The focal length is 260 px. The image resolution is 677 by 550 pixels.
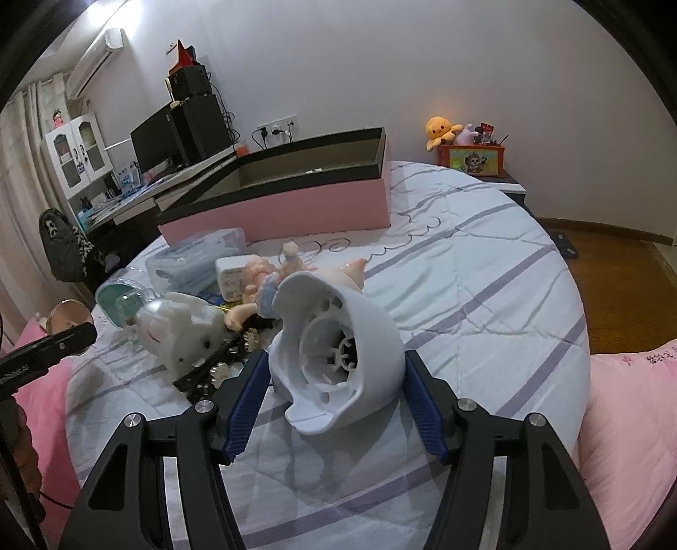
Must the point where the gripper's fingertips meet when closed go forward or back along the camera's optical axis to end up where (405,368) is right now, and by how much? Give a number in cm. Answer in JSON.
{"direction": "back", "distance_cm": 2.8}

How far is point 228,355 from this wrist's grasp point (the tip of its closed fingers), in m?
0.064

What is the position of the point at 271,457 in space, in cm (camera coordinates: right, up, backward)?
(-2.7, -7.5, -9.7)

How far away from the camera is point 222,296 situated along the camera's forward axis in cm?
17.6

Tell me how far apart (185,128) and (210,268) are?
1.304 m

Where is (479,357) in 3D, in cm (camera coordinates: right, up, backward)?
(7.2, -3.3, -11.1)

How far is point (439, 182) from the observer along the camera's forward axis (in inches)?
10.64

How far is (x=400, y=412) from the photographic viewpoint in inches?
4.02

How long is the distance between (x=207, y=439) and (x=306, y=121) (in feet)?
4.867

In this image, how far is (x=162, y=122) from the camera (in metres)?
1.110

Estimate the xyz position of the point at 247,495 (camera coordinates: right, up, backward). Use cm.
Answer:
(-3.7, -8.9, -8.3)

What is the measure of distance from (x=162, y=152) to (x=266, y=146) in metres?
0.723

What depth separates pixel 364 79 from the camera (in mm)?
982

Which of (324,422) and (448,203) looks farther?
(448,203)

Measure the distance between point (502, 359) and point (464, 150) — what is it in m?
1.190

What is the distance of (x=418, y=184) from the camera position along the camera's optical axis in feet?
0.911

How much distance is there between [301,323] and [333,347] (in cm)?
1.7

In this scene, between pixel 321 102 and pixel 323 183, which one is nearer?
pixel 323 183

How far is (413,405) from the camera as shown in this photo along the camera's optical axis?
9.0 centimetres

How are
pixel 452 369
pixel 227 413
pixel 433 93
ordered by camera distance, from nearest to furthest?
pixel 227 413
pixel 452 369
pixel 433 93

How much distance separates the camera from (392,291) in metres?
0.160

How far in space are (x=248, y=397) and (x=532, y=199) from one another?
174.2cm

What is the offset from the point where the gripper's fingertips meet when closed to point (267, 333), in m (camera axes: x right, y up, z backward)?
(-0.041, 0.010, -0.027)

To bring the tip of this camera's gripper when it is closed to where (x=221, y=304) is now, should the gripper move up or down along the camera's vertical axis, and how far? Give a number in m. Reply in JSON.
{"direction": "up", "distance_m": 0.027}

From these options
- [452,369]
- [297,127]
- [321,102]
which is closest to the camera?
[452,369]

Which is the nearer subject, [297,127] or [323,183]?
[323,183]

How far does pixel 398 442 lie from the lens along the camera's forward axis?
92mm
